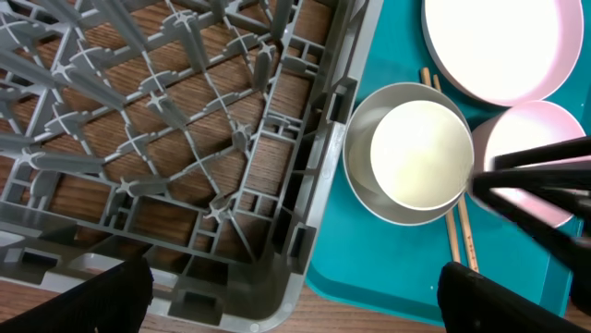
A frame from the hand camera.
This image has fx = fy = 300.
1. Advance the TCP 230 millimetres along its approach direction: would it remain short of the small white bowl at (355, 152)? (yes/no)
No.
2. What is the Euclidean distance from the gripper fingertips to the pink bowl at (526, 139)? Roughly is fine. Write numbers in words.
Two hundred eighty-four millimetres.
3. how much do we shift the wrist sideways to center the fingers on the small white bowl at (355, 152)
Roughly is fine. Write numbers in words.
Right by forty-five millimetres.
